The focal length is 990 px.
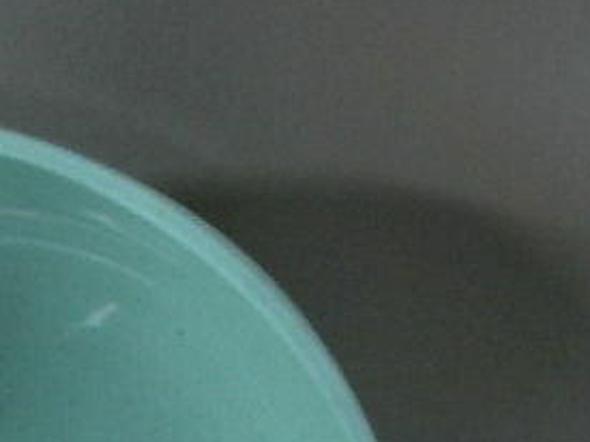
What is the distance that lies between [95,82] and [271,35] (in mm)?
36

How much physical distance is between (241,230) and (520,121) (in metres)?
0.059

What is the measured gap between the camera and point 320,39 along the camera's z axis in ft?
0.633

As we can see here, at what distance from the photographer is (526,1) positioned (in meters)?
0.188

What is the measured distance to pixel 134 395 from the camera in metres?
0.196

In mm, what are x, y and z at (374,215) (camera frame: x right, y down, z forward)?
(16, -1, 196)

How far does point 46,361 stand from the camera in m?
0.197

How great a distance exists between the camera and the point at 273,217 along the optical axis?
198mm

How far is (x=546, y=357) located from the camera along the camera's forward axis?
0.196 metres

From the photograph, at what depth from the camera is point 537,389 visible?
0.197 metres

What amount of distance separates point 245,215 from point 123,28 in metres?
0.043

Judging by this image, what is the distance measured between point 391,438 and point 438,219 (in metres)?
0.046

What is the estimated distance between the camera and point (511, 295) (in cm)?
19.5

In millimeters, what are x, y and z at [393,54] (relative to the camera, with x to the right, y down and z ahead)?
(19, -32, 192)

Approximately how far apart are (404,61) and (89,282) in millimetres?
74

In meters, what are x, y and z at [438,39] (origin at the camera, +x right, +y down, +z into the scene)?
(0.028, -0.035, 0.191)

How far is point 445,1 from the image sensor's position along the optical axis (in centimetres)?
19.0

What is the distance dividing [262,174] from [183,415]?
0.162 ft
